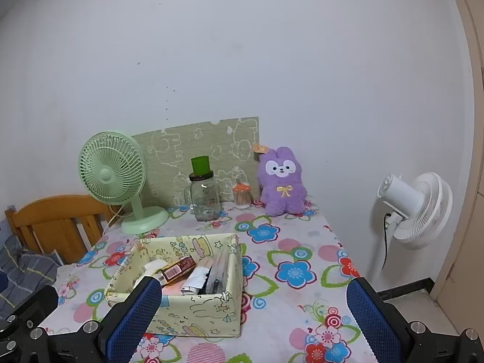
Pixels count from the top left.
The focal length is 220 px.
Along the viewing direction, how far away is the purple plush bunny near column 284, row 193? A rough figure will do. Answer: Approximately 63 centimeters.
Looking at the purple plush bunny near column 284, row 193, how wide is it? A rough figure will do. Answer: Around 12 centimeters, I'd say.
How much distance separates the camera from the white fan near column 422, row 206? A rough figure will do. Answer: Its depth is about 59 centimeters.
